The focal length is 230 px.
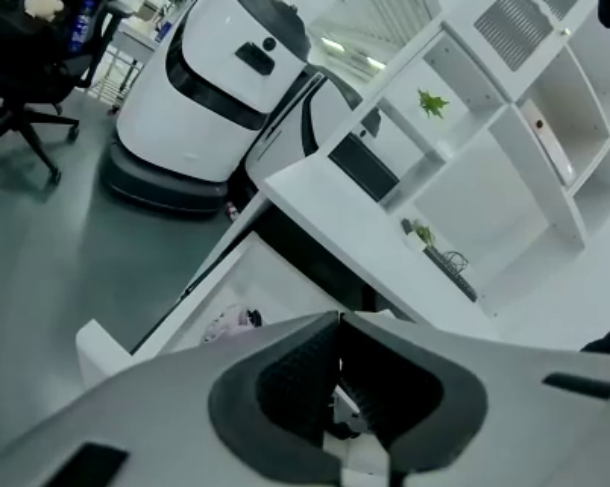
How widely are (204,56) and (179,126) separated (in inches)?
11.25

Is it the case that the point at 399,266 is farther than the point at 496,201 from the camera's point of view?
No

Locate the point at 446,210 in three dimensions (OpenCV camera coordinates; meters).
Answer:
(0.736, -0.156, 1.047)

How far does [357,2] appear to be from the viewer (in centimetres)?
224.6

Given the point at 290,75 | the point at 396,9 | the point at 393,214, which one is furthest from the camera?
the point at 396,9

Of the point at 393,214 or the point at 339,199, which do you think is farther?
the point at 393,214

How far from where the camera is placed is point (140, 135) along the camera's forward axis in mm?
762

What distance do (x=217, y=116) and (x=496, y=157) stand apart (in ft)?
4.522

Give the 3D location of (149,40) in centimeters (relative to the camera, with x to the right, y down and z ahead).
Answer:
(-107.7, -125.7, 100.2)

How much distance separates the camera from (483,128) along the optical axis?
461mm

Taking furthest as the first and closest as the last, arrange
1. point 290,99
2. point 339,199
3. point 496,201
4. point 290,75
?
point 290,99 > point 496,201 > point 290,75 > point 339,199

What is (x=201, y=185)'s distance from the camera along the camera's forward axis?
1050 millimetres

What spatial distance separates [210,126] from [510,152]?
1185 millimetres

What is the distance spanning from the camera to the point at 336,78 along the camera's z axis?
1117mm

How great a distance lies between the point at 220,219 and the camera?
128.6cm

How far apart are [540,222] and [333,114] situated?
1.234m

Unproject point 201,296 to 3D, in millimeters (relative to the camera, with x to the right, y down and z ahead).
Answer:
(-120, 63, 260)

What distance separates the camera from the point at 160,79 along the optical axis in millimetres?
645

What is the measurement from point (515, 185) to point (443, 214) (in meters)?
0.425

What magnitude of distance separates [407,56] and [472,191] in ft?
2.828

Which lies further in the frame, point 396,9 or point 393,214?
point 396,9

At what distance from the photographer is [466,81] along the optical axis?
0.469 metres

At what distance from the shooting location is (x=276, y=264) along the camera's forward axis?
0.412 m
